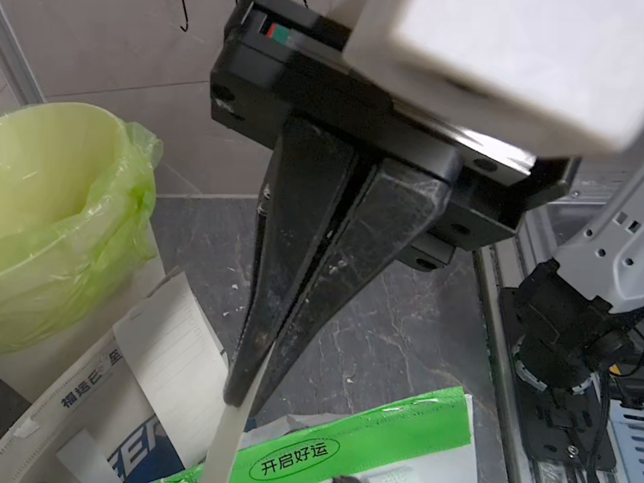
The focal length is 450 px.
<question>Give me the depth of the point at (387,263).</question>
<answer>Approx. 0.128 meters</answer>
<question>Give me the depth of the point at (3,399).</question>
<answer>Approx. 0.528 meters</answer>
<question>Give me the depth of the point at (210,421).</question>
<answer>Approx. 0.351 meters</answer>
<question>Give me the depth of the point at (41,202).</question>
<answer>Approx. 0.499 meters</answer>
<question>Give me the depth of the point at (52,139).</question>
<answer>Approx. 0.472 meters</answer>
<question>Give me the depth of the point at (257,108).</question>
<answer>Approx. 0.130 meters</answer>
